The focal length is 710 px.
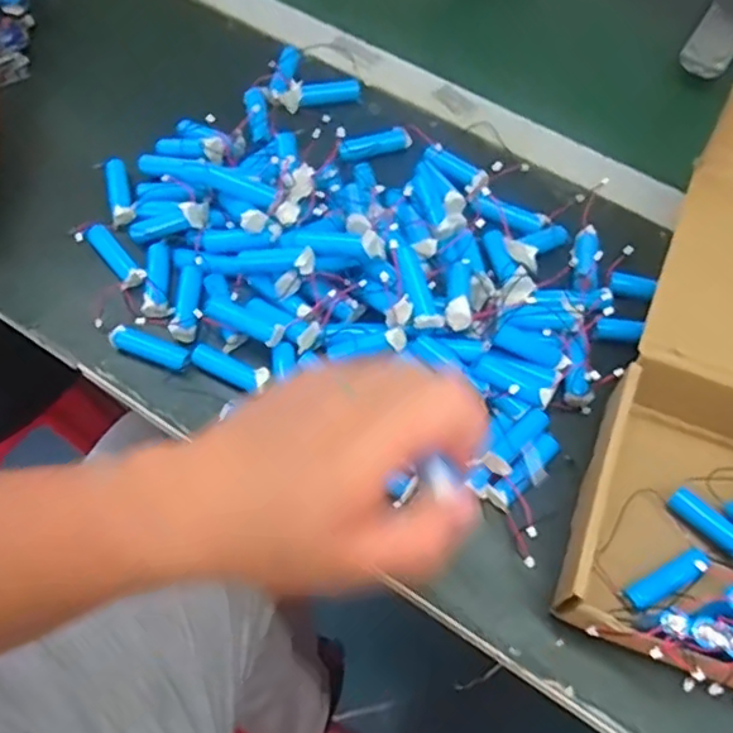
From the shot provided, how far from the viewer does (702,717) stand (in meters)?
0.357

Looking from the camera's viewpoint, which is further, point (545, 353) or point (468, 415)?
point (545, 353)

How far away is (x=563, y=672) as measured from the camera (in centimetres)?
36.8

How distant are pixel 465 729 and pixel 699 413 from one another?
635 mm

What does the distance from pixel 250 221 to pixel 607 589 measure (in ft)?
0.976

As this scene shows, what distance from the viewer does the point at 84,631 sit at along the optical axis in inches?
19.22

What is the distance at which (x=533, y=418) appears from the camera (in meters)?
0.419

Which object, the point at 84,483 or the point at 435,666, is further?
the point at 435,666

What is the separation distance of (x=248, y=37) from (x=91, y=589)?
1.558ft

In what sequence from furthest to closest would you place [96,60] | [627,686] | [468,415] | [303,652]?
1. [303,652]
2. [96,60]
3. [627,686]
4. [468,415]

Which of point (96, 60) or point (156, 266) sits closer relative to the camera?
point (156, 266)

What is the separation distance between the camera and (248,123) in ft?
1.669

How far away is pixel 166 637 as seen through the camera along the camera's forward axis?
494 millimetres

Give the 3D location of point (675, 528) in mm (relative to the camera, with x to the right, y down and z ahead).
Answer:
(172, 90, 395)

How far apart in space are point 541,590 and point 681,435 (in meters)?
0.126

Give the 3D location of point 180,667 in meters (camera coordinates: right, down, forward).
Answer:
(-0.129, 0.208, 0.490)

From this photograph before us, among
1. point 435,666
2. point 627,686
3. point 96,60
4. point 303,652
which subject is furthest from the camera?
point 435,666

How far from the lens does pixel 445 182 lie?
0.485 meters

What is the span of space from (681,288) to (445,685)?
0.700 meters

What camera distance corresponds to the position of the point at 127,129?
60.9 cm

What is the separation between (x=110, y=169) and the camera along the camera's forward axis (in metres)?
0.496

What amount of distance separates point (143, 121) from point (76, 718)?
46.5 cm

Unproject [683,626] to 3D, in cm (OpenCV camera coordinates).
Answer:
(14.6, 12.0, 32.7)
